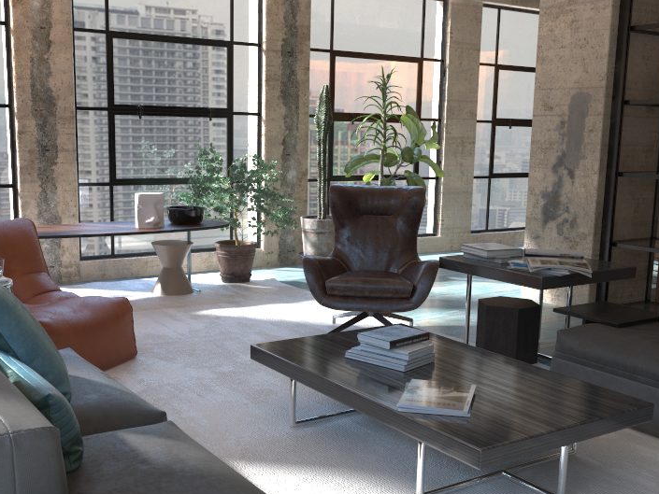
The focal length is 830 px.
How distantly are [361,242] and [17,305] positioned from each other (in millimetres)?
3120

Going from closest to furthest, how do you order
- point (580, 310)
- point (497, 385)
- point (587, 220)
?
point (497, 385), point (580, 310), point (587, 220)

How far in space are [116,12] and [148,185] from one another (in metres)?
1.45

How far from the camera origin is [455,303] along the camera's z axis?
6403 millimetres

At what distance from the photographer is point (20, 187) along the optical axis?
659 centimetres

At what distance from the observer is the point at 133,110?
7109mm

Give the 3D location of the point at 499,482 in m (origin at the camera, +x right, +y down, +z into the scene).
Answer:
(0.64, 0.88, 3.08)

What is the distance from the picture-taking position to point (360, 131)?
849 centimetres

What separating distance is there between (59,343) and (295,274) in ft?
11.9

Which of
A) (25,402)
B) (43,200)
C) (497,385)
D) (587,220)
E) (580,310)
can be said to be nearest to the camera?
(25,402)

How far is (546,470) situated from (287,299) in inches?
134

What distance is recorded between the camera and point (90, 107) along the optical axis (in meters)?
6.90

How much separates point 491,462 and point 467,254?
242 centimetres

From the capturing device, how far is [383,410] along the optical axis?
3.00 m

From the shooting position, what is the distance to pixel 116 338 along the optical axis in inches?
176

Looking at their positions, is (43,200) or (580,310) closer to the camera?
(580,310)

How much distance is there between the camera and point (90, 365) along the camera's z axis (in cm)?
325

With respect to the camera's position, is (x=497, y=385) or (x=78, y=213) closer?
(x=497, y=385)

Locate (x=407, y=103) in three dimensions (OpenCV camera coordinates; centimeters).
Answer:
(81, -151, 878)

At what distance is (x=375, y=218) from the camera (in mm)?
5582

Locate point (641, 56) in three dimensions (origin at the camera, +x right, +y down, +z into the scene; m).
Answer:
(2.29, -1.40, 6.16)

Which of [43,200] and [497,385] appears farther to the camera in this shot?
[43,200]

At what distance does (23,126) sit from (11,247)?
7.45ft
